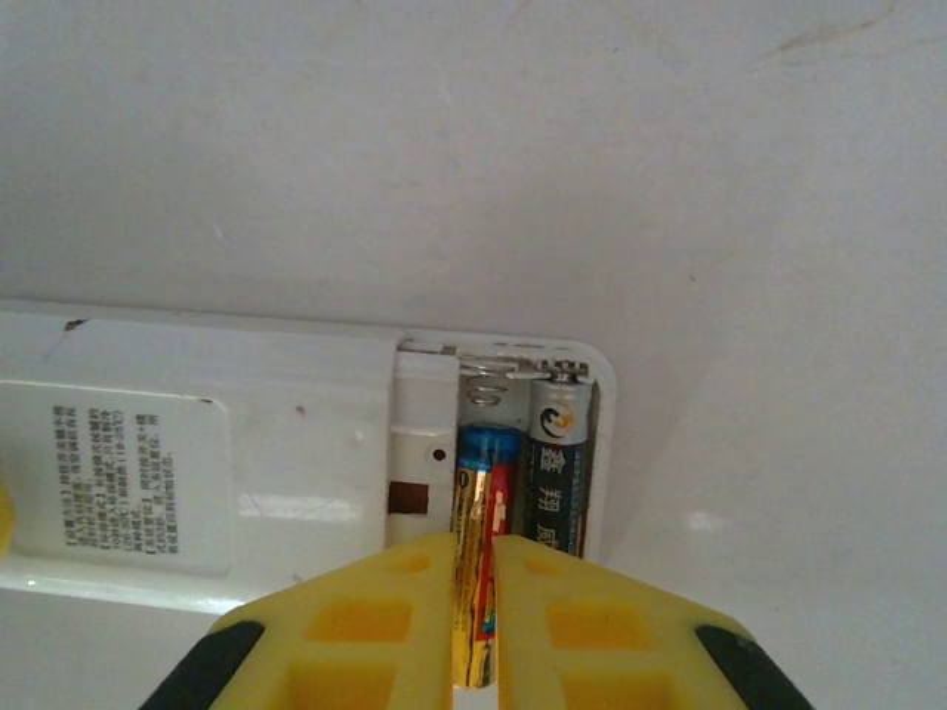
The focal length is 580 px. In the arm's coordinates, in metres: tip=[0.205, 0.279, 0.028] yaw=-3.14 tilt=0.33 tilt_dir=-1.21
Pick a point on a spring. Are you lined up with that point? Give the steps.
Spring: at (484, 388)
Going straight down, the gripper lands at: (479, 562)
Error right in the image: about 0.000 m
Error up in the image: about 0.028 m
Image right, in the arm's axes = (cos(yaw), sin(yaw)) = (cos(-3.14), sin(-3.14)) = (-1.000, -0.002)
Image up, in the arm's axes = (-sin(yaw), cos(yaw)) = (0.002, -1.000)
Move = error right * image right + error up * image up = 0.000 * (-1.000, -0.002) + 0.028 * (0.002, -1.000) = (0.000, -0.028) m
New position = tip + move = (0.205, 0.279) + (0.000, -0.028) = (0.205, 0.251) m
Length of the move = sqrt(0.000^2 + (-0.028)^2) = 0.028 m
Lined up (within 0.02 m)? 0.028 >= 0.02, so no
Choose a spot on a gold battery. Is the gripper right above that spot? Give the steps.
Gold battery: at (486, 488)
Going straight down, the gripper lands at: (479, 562)
Error right in the image: about 0.001 m
Error up in the image: about 0.013 m
Image right, in the arm's axes = (cos(yaw), sin(yaw)) = (cos(-3.14), sin(-3.14)) = (-1.000, -0.002)
Image up, in the arm's axes = (-sin(yaw), cos(yaw)) = (0.002, -1.000)
Move = error right * image right + error up * image up = 0.001 * (-1.000, -0.002) + 0.013 * (0.002, -1.000) = (-0.001, -0.013) m
New position = tip + move = (0.205, 0.279) + (-0.001, -0.013) = (0.204, 0.266) m
Length of the move = sqrt((-0.001)^2 + (-0.013)^2) = 0.013 m
Lined up (within 0.02 m)? 0.013 < 0.02, so yes
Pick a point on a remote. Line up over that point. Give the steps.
Remote: at (178, 444)
Going straight down, the gripper lands at: (479, 562)
Error right in the image: about -0.048 m
Error up in the image: about 0.019 m
Image right, in the arm's axes = (cos(yaw), sin(yaw)) = (cos(-3.14), sin(-3.14)) = (-1.000, -0.002)
Image up, in the arm's axes = (-sin(yaw), cos(yaw)) = (0.002, -1.000)
Move = error right * image right + error up * image up = -0.048 * (-1.000, -0.002) + 0.019 * (0.002, -1.000) = (0.048, -0.019) m
New position = tip + move = (0.205, 0.279) + (0.048, -0.019) = (0.253, 0.260) m
Length of the move = sqrt(0.048^2 + (-0.019)^2) = 0.052 m
Lined up before moving (within 0.02 m)? 0.052 >= 0.02, so no
